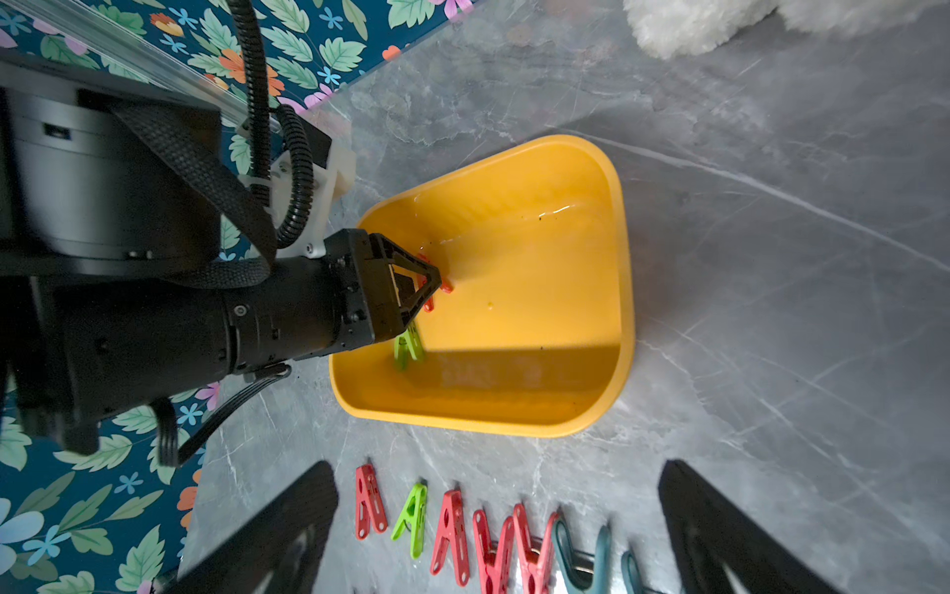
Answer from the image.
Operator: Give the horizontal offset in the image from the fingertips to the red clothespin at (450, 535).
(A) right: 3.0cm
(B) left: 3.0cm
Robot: B
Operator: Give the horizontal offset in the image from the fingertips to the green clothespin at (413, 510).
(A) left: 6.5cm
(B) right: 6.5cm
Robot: A
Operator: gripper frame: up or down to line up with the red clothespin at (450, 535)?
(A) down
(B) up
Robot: A
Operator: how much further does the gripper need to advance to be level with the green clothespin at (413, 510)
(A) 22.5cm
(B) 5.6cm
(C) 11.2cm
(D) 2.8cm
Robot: C
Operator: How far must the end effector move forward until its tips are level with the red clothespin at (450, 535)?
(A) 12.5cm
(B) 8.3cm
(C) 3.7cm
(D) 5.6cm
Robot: B
